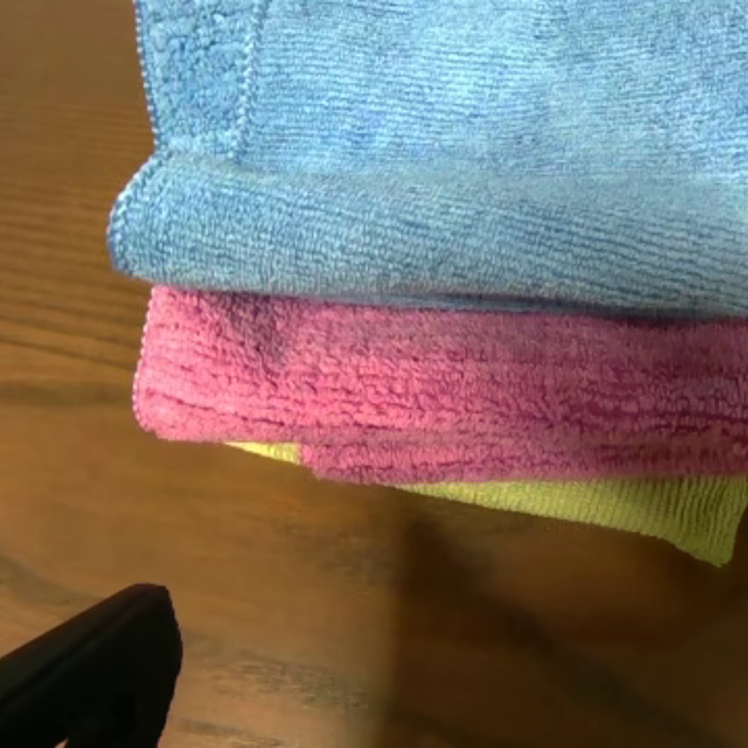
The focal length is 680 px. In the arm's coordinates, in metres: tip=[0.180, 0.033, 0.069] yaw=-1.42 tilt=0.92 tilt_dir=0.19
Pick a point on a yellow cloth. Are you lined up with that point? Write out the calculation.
Yellow cloth: pixel (682, 510)
Where the gripper would land if lowered vertically: (483, 657)
Offset right in the picture ≈ 0.048 m
Offset up in the picture ≈ 0.031 m
Picture right, in the arm's axes = (cos(yaw), sin(yaw)) = (cos(-1.42), sin(-1.42)) = (0.150, -0.989)
Picture up, in the arm's axes = (-sin(yaw), cos(yaw)) = (0.989, 0.150)
Move = offset right * picture right + offset up * picture up = 0.048 * (0.150, -0.989) + 0.031 * (0.989, 0.150) = (0.038, -0.043) m
Goal = tip + move = (0.180, 0.033) + (0.038, -0.043) = (0.218, -0.010) m
Length of the move = sqrt(0.038^2 + (-0.043)^2) = 0.057 m
Lined up (within 0.02 m)? 0.057 >= 0.02, so no
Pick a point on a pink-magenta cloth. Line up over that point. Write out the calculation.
Pink-magenta cloth: pixel (418, 395)
Where the gripper would land if lowered vertically: (483, 657)
Offset right in the picture ≈ -0.012 m
Offset up in the picture ≈ 0.047 m
Picture right, in the arm's axes = (cos(yaw), sin(yaw)) = (cos(-1.42), sin(-1.42)) = (0.150, -0.989)
Picture up, in the arm's axes = (-sin(yaw), cos(yaw)) = (0.989, 0.150)
Move = offset right * picture right + offset up * picture up = -0.012 * (0.150, -0.989) + 0.047 * (0.989, 0.150) = (0.045, 0.019) m
Goal = tip + move = (0.180, 0.033) + (0.045, 0.019) = (0.225, 0.052) m
Length of the move = sqrt(0.045^2 + 0.019^2) = 0.049 m
Lined up before the move (within 0.02 m)? 0.049 >= 0.02, so no
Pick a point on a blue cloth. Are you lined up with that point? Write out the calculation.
Blue cloth: pixel (512, 154)
Where the gripper would land if lowered vertically: (483, 657)
Offset right in the picture ≈ 0.008 m
Offset up in the picture ≈ 0.092 m
Picture right, in the arm's axes = (cos(yaw), sin(yaw)) = (cos(-1.42), sin(-1.42)) = (0.150, -0.989)
Picture up, in the arm's axes = (-sin(yaw), cos(yaw)) = (0.989, 0.150)
Move = offset right * picture right + offset up * picture up = 0.008 * (0.150, -0.989) + 0.092 * (0.989, 0.150) = (0.092, 0.006) m
Goal = tip + move = (0.180, 0.033) + (0.092, 0.006) = (0.272, 0.039) m
Length of the move = sqrt(0.092^2 + 0.006^2) = 0.092 m
Lined up (within 0.02 m)? 0.092 >= 0.02, so no
